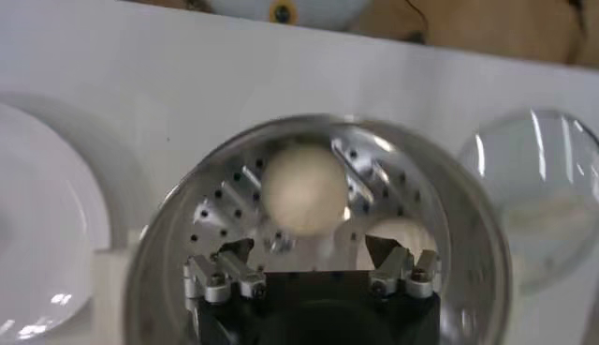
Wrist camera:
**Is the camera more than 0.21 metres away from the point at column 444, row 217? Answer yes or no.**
Yes

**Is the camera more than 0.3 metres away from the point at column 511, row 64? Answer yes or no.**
Yes

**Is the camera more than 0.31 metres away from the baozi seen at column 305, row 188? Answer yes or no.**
No

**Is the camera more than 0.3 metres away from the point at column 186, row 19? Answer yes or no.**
Yes

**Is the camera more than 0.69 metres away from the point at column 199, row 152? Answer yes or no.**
No

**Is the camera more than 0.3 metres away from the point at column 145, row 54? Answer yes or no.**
Yes

